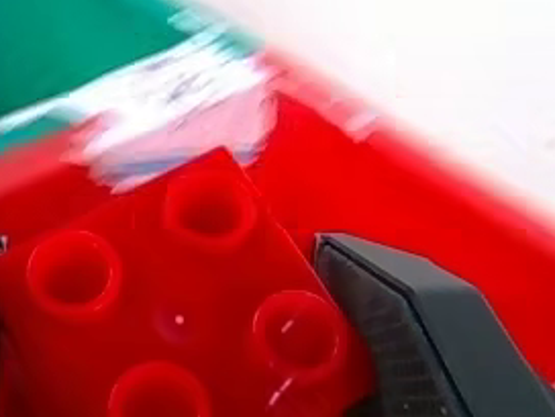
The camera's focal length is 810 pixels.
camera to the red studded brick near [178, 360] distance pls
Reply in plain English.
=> The red studded brick near [178, 360] sits about 3.1 inches away.
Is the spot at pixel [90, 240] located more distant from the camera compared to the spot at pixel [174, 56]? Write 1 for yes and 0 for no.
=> 0
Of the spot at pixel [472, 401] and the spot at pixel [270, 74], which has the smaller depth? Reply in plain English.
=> The spot at pixel [472, 401] is closer to the camera.
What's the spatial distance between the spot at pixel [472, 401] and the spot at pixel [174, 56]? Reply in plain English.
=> The distance is about 6.8 inches.
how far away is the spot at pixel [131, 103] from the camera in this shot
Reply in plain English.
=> 8.0 inches from the camera.
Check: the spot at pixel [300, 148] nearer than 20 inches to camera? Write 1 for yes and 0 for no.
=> 1
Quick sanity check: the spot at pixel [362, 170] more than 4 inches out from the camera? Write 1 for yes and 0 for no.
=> 1
